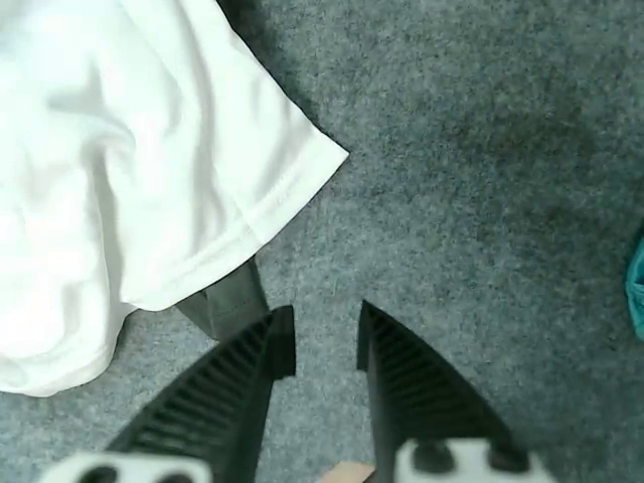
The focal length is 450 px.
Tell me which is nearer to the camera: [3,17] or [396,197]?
[3,17]

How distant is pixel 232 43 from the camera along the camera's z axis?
8.06 inches

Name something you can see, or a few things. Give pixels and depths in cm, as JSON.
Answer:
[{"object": "white shirt", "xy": [150, 151], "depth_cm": 20.7}]

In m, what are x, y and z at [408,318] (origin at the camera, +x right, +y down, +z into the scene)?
(0.048, 0.041, 0.246)

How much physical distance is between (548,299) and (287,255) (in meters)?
0.141

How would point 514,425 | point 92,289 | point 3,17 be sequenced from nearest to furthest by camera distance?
point 3,17, point 92,289, point 514,425

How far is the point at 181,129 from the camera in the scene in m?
0.206

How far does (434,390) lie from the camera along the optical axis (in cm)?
9.5

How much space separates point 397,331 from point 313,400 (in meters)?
0.154

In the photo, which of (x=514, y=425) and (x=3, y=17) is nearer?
(x=3, y=17)

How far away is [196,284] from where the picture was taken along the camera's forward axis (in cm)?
23.9

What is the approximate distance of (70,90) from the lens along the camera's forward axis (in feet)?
0.628

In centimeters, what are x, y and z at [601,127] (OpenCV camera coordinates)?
(14.0, -5.8, 22.8)

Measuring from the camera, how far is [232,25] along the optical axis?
9.20 inches

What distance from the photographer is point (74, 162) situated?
19.5 cm

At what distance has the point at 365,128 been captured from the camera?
0.773ft

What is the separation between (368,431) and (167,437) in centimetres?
19.1

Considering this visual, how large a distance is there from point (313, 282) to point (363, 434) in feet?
0.293
